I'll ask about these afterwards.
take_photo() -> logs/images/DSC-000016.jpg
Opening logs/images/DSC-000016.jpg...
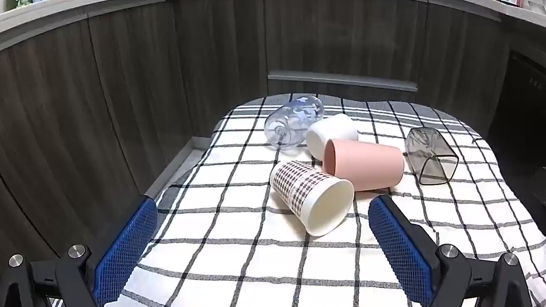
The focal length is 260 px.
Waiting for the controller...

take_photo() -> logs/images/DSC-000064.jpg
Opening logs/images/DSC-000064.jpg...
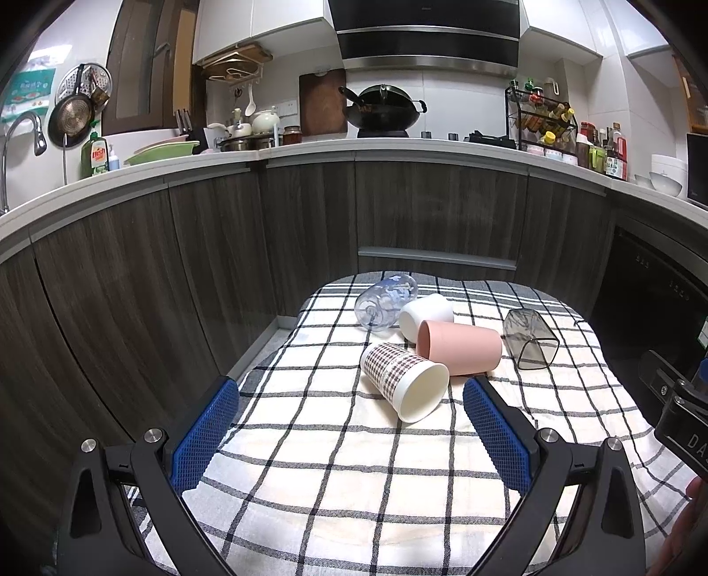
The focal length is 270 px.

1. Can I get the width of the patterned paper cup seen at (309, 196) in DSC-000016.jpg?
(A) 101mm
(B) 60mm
B
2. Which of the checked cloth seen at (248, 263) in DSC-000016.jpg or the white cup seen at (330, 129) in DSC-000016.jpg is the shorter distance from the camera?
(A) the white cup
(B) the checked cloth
B
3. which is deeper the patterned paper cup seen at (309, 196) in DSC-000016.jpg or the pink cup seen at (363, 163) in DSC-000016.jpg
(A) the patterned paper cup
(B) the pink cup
B
